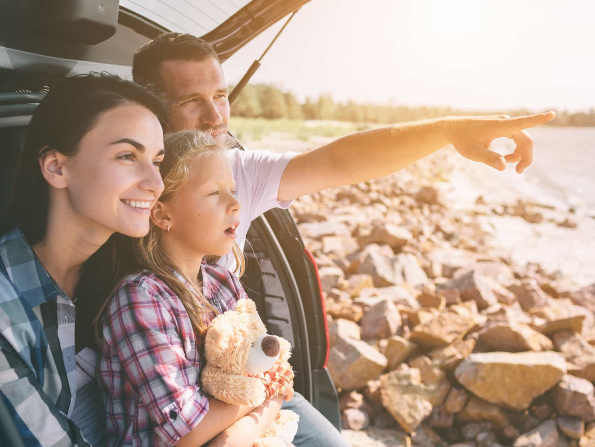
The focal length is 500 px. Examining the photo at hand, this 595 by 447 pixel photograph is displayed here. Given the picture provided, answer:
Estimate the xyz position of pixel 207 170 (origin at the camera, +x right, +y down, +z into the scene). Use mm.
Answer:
(-290, -172, 1603)

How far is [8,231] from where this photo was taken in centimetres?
139

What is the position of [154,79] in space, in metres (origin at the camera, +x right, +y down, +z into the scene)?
(-0.58, -0.58, 2.01)

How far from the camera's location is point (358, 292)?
4657 mm

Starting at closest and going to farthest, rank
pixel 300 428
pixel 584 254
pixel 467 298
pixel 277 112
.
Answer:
1. pixel 300 428
2. pixel 467 298
3. pixel 584 254
4. pixel 277 112

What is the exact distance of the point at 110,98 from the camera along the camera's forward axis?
55.6 inches

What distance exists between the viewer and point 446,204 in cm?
999

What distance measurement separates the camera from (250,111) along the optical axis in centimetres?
4184

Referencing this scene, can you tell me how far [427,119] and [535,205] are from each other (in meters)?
10.4

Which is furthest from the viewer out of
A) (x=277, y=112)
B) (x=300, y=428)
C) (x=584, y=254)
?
(x=277, y=112)

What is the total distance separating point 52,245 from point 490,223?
8809 mm

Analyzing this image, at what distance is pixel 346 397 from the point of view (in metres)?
3.36

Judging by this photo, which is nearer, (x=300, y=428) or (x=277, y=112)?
(x=300, y=428)

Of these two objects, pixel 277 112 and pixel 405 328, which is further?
pixel 277 112

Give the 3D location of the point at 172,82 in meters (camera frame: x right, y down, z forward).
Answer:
(-0.50, -0.57, 2.01)

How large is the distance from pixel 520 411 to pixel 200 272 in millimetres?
2425

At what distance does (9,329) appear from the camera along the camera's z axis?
3.82 ft

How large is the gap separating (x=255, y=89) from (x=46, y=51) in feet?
147

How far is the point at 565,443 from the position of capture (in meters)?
2.95

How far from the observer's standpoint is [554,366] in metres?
3.02

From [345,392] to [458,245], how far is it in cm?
431

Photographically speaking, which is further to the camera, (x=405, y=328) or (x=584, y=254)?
(x=584, y=254)

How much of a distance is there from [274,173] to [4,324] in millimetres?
1145
